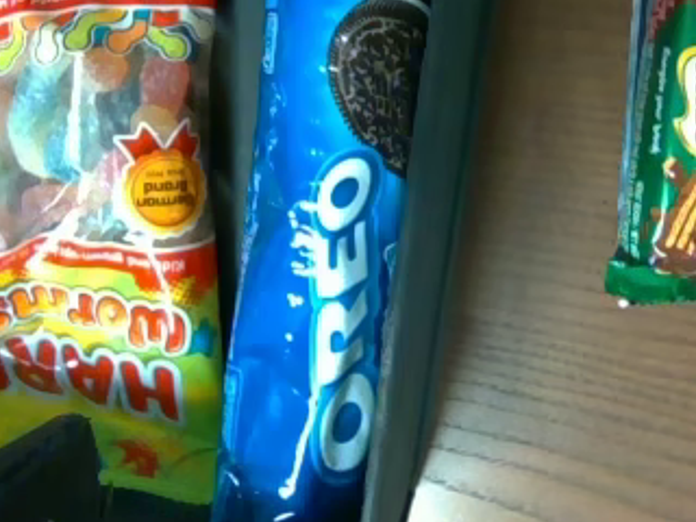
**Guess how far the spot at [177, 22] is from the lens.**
approx. 19.0 cm

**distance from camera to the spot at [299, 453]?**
approx. 18.6 cm

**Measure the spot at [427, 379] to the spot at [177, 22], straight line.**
approx. 12.2 cm

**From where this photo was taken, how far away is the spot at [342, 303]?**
approx. 17.3 cm

